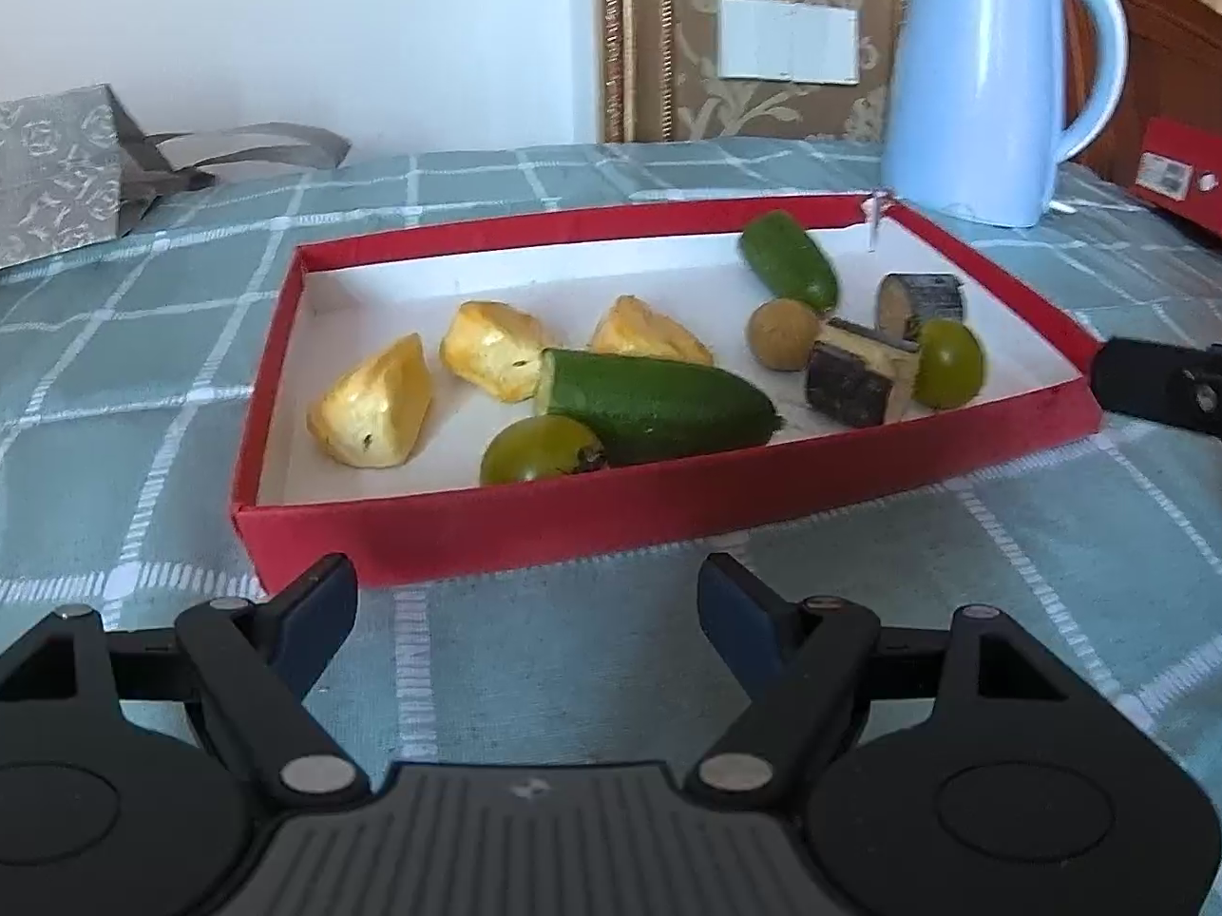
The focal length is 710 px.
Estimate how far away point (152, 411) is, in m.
0.266
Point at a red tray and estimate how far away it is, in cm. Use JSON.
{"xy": [444, 532], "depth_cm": 17.6}
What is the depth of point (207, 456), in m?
0.239
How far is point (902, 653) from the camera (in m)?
0.086
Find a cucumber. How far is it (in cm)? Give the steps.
Position in the image: (644, 408)
Endpoints: (535, 402), (781, 423)
Size in pixels = √((781 − 535)² + (423 − 402)²) = 247 px
Physical size ≈ 7.7 cm
Distance = focal length × physical size ÷ size in pixels = 710 × 7.7 ÷ 247 = 22.1 cm
